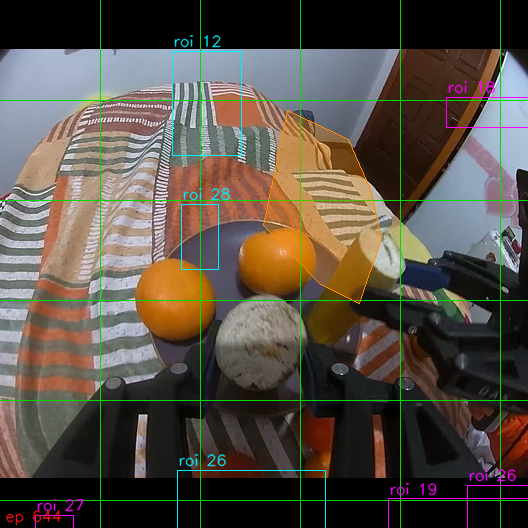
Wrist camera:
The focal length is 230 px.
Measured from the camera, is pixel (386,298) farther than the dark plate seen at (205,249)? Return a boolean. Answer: false
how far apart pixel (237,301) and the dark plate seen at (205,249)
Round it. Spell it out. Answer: six centimetres
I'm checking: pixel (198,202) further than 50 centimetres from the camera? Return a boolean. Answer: false
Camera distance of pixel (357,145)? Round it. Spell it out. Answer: one hundred eighty-six centimetres
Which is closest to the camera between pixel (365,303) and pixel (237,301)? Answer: pixel (365,303)
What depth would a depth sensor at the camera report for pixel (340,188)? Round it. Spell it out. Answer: thirty-six centimetres
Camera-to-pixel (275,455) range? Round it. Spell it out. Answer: thirteen centimetres
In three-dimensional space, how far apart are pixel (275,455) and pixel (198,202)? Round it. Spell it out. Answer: twenty-eight centimetres
